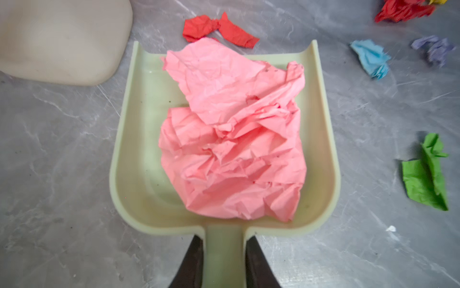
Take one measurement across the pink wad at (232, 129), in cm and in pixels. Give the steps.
True span ~ 8.8 cm
Endpoints: (162, 125), (298, 133)
Apparent span = sqrt((298 - 162)**2 + (133 - 125)**2) = 136 px
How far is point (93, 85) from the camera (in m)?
0.25
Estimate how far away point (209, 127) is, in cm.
9.4
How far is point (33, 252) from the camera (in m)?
0.19
